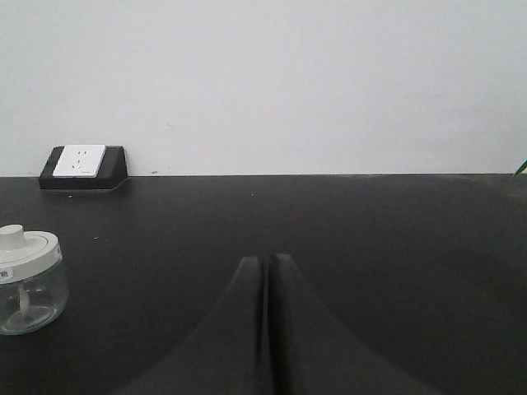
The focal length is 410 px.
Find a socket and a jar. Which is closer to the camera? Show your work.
Socket: pixel (81, 165), depth ≈ 82.8 cm
Jar: pixel (28, 281), depth ≈ 38.2 cm
Depths: 38.2 < 82.8
Closer to the camera: jar
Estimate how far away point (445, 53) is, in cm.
79.6
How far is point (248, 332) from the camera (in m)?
0.078
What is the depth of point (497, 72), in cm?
80.9
